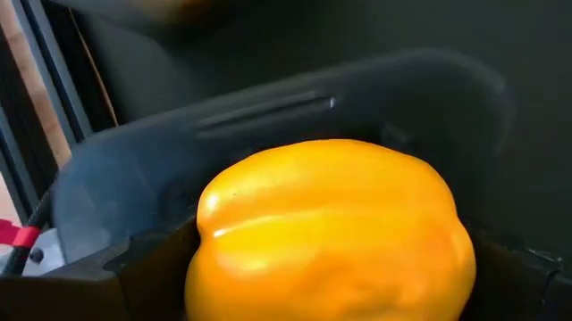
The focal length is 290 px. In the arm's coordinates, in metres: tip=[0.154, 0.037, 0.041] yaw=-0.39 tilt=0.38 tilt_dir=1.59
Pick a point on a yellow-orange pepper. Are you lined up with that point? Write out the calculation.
Yellow-orange pepper: at (330, 236)
Spot straight below the gripper: (315, 213)
Gap right in the picture ~ 0.007 m
Gap up in the picture ~ 0.002 m
Picture right, in the arm's axes = (cos(yaw), sin(yaw)) = (cos(-0.39), sin(-0.39)) = (0.925, -0.380)
Picture up, in the arm's axes = (-sin(yaw), cos(yaw)) = (0.380, 0.925)
Move = gap right * picture right + gap up * picture up = 0.007 * (0.925, -0.380) + 0.002 * (0.380, 0.925) = (0.007, -0.001) m
Target = tip + move = (0.154, 0.037) + (0.007, -0.001) = (0.161, 0.036) m
Distance to move = sqrt(0.007**2 + (-0.001)**2) = 0.007 m
Lined up (within 0.02 m)? 0.007 < 0.02, so yes
